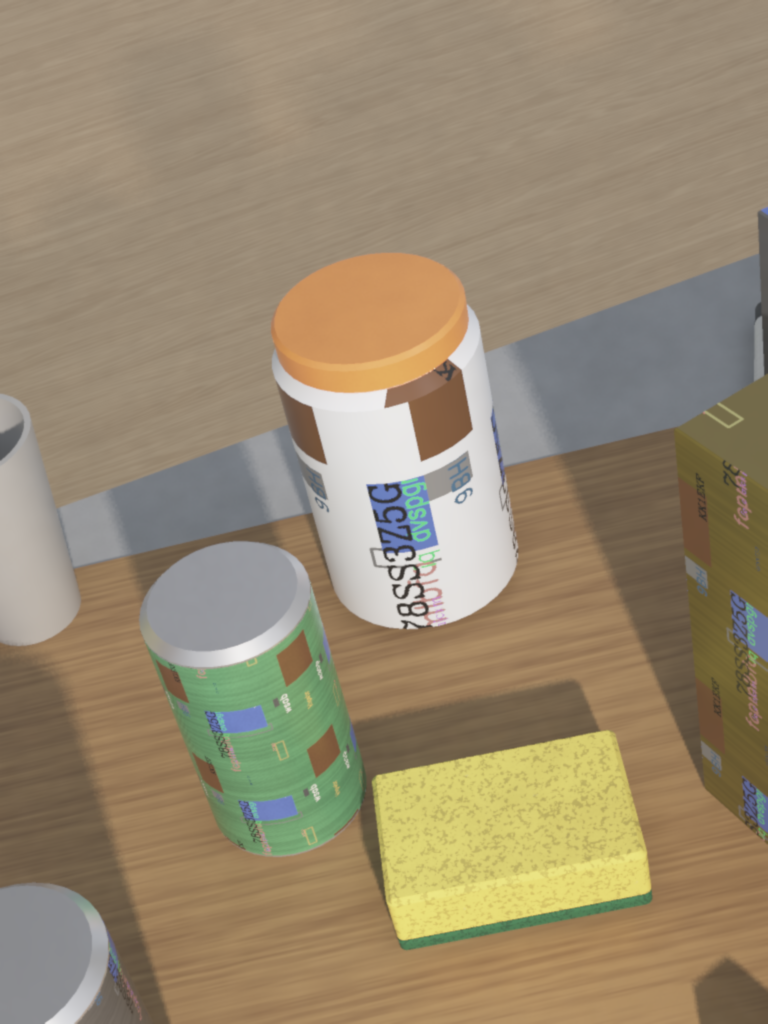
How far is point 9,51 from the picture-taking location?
3227 millimetres

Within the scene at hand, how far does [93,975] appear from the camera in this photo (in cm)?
51.6

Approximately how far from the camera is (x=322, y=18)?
3.086 metres

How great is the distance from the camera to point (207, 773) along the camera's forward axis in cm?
66.1

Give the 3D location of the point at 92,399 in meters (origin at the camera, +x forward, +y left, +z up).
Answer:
(2.320, 0.402, 0.155)

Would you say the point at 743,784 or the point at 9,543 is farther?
the point at 9,543

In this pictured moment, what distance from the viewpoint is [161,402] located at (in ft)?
7.498

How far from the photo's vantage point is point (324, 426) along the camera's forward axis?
693 mm

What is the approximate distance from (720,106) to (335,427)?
6.787 feet

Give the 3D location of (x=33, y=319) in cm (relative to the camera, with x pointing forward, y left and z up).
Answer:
(250.0, 52.0, 28.6)

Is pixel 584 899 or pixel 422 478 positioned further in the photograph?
pixel 422 478

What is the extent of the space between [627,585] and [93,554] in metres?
0.273

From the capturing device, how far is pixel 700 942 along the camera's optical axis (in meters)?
0.624

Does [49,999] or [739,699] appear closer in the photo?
[49,999]

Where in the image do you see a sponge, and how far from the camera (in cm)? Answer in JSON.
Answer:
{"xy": [509, 840], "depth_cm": 63.5}

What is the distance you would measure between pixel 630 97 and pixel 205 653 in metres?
2.224

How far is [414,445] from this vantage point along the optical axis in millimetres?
694

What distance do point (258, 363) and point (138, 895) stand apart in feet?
5.466
